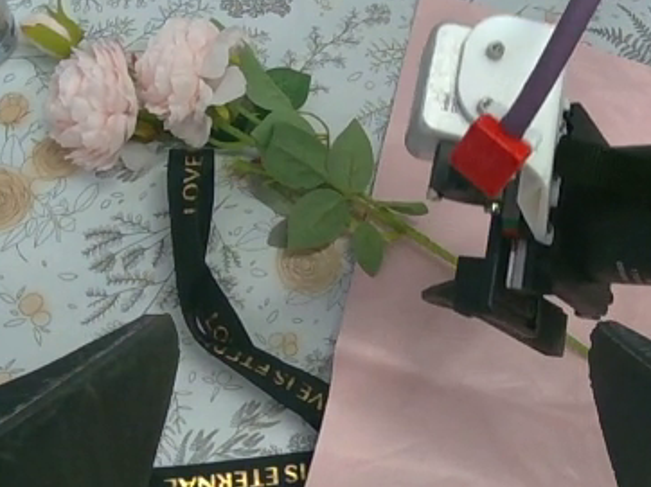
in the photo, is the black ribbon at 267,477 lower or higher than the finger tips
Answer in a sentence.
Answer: The black ribbon at 267,477 is lower in the photo.
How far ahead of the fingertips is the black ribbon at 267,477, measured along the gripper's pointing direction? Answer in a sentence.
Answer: Projected onto the approach axis, the distance from the fingertips to the black ribbon at 267,477 comes to 7.2 cm.
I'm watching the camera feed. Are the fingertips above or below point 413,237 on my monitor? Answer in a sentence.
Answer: In the frame, the fingertips are below point 413,237.
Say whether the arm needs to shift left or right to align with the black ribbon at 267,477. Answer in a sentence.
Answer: To grasp the black ribbon at 267,477, the jaws have to slide left.
